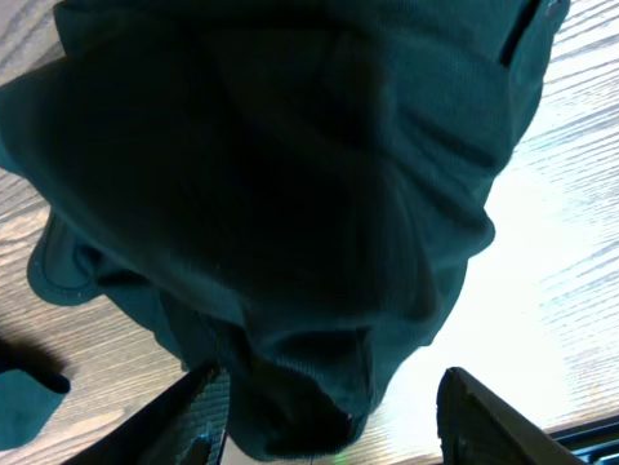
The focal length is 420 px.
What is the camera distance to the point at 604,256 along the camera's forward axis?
9.75 inches

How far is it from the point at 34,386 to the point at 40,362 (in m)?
0.028

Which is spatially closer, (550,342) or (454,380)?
(454,380)

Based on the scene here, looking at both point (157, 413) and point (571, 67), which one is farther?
point (571, 67)

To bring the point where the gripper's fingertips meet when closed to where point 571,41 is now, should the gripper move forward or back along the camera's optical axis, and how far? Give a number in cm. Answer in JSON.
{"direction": "forward", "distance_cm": 8.3}

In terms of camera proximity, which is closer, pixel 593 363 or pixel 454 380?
pixel 454 380

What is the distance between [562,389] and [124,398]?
343 mm

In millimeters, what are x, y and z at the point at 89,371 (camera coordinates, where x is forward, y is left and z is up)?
(300, 153, -97)

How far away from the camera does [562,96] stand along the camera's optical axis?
192mm

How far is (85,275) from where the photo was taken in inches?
7.30

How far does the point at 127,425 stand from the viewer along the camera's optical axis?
0.213ft

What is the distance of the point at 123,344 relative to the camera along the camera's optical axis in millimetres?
285

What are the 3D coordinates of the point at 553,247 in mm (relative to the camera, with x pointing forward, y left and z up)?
(244, -148, -9)

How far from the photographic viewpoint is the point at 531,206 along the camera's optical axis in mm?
227

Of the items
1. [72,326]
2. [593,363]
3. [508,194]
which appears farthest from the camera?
[593,363]

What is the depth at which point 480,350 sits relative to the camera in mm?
296

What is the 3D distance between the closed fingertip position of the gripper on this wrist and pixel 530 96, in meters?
0.163

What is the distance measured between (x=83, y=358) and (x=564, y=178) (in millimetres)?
322

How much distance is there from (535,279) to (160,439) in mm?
257

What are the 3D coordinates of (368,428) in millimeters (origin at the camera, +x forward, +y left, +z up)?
(350, -50, -165)

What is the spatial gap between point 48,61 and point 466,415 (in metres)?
0.207

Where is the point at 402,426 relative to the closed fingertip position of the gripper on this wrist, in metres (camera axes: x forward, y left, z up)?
(0.255, -0.074, -0.131)

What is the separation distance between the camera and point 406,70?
14.0 cm

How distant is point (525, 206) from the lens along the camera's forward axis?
0.744ft

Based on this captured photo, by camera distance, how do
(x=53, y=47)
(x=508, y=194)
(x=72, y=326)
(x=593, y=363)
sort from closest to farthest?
(x=53, y=47) → (x=508, y=194) → (x=72, y=326) → (x=593, y=363)

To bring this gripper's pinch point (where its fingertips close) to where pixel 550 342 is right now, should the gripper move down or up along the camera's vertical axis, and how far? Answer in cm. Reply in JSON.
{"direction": "down", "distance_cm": 4.7}
